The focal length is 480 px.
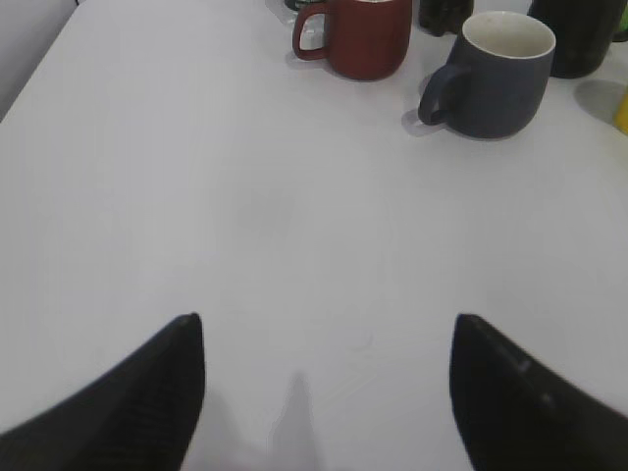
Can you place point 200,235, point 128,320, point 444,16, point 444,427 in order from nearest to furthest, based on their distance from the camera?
point 444,427, point 128,320, point 200,235, point 444,16

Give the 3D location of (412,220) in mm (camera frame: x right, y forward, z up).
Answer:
(76, 375, -2)

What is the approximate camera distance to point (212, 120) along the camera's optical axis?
0.456 meters

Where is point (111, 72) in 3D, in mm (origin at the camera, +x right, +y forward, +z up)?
(-211, 506, 152)

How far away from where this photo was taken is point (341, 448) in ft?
0.866

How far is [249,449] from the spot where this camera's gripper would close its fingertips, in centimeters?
17.3

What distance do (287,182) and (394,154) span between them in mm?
101

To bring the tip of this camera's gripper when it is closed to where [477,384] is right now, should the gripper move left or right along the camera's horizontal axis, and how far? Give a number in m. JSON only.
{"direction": "right", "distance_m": 0.031}

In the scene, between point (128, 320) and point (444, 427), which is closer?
point (444, 427)

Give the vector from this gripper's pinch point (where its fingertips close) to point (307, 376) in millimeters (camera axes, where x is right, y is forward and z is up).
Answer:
(-7, 170, -59)

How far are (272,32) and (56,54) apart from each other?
0.238m

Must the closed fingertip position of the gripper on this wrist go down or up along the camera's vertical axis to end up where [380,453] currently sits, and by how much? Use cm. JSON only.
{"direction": "down", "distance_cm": 9.2}

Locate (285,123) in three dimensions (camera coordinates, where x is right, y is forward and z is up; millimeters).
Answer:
(-28, 455, 90)

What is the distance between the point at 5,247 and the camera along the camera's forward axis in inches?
13.79

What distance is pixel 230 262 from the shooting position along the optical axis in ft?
1.131

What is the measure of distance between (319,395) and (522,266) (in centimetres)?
17.3

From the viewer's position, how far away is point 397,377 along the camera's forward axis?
0.954 feet

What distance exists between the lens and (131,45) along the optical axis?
0.543 m

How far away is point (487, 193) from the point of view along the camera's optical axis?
395 mm

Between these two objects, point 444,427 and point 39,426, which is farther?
point 444,427

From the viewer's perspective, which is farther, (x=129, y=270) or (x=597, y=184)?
(x=597, y=184)

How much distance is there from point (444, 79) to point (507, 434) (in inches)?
14.52

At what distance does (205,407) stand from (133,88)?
1.109 ft

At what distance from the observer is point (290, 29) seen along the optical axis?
1.902ft

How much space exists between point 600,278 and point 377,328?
164mm

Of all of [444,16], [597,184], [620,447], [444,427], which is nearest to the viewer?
[620,447]

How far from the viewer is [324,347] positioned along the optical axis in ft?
0.992
